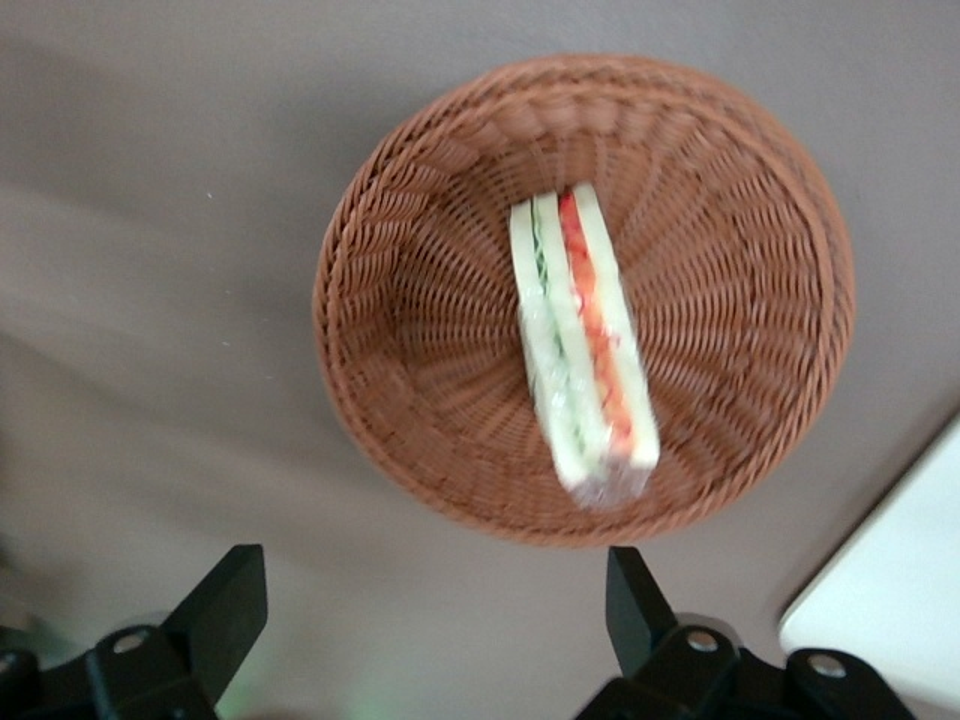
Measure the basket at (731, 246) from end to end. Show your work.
Real size ≈ 28.3 cm
Endpoints: (314, 300), (852, 300)
Size in the image = 852 - 314 = 538 px
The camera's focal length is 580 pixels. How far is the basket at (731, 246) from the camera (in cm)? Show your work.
Distance = focal length × real size / size in the image = 580 × 28.3 / 538 = 30.5 cm
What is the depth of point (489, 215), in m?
0.332
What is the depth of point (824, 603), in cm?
46.2
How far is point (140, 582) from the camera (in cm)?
50.5
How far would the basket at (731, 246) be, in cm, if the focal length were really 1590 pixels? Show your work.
Distance = focal length × real size / size in the image = 1590 × 28.3 / 538 = 83.6 cm
